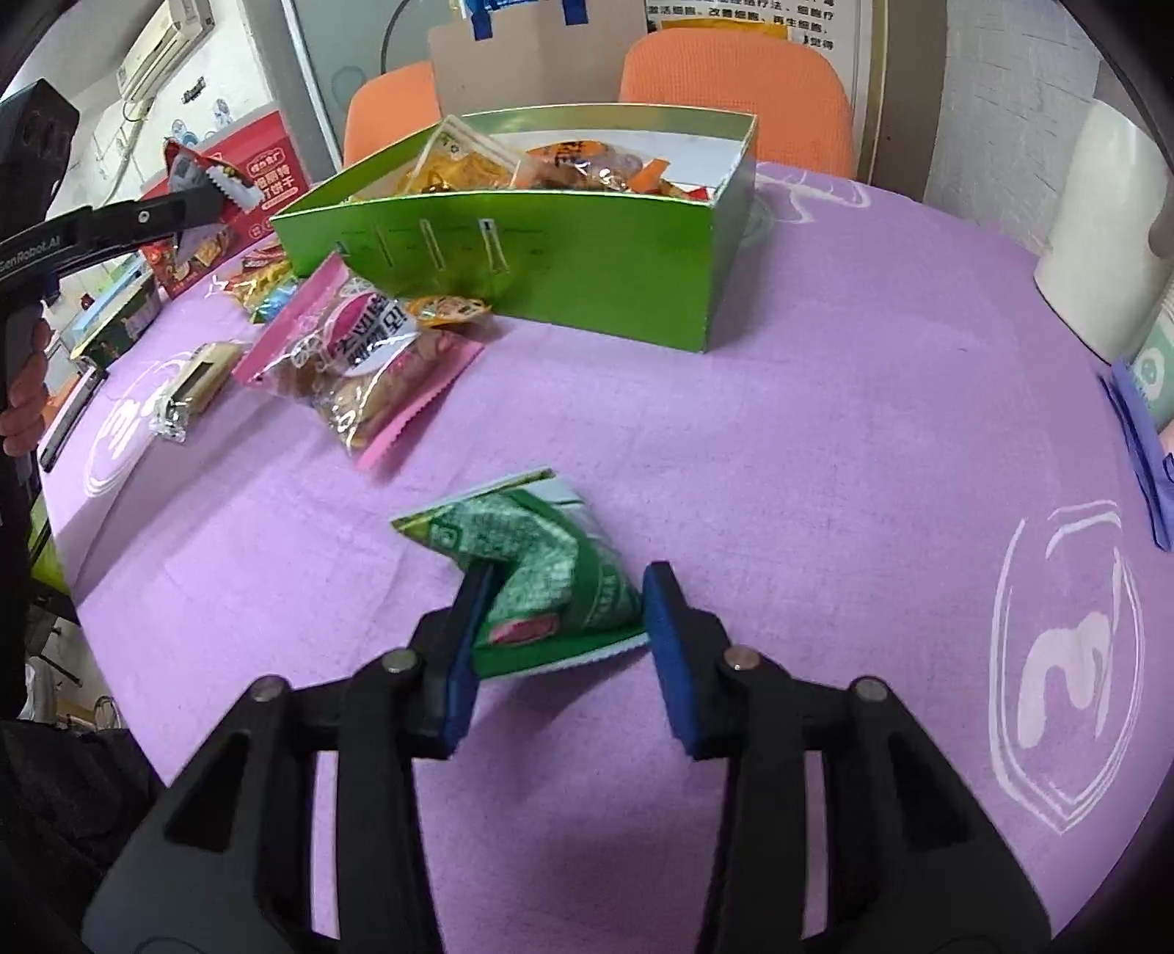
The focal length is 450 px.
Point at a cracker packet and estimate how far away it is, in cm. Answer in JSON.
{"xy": [564, 607], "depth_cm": 10.0}
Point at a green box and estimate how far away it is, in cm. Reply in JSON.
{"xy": [617, 263], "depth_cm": 16.3}
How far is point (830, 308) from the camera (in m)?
0.19
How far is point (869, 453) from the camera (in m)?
0.14
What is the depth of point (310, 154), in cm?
117.3
